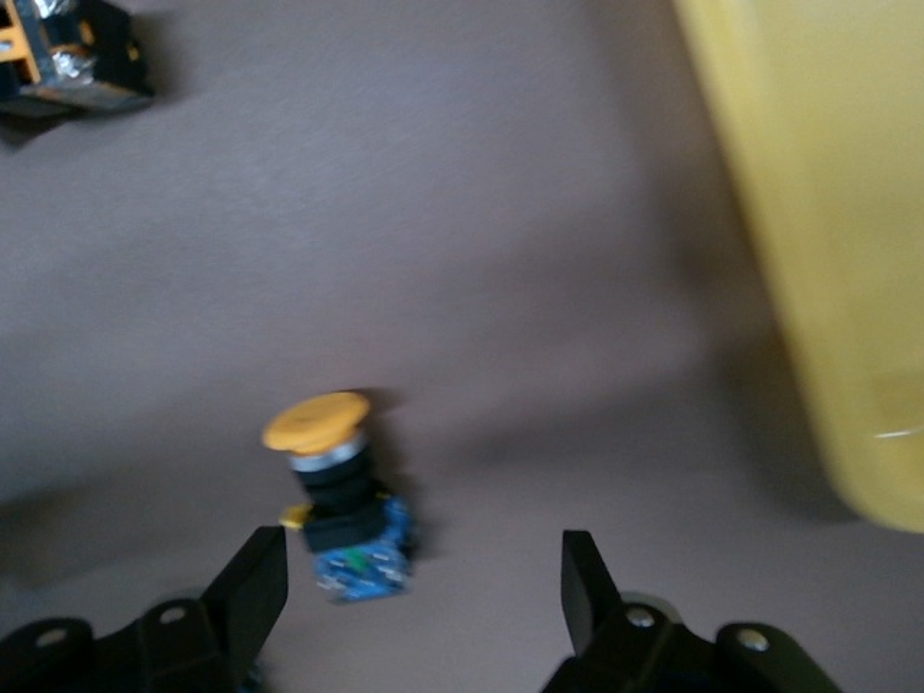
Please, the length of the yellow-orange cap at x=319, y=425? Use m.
0.039 meters

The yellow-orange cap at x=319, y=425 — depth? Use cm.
20.2 centimeters

